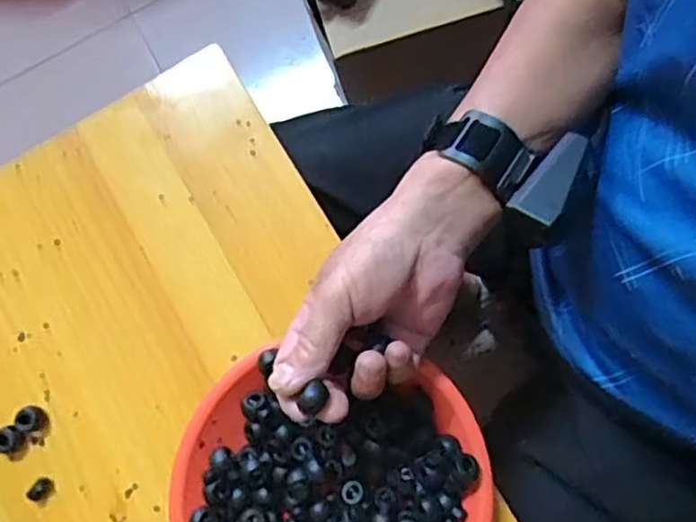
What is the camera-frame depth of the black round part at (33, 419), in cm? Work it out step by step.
Edge pixels: (13, 420), (49, 420)
True size across the line of sight: about 2.4 cm
Size in pixels = 49 - 13 = 36 px
Focal length: about 650 px
Depth = focal length * true size / size in pixels = 650 * 2.4 / 36 = 43.3 cm
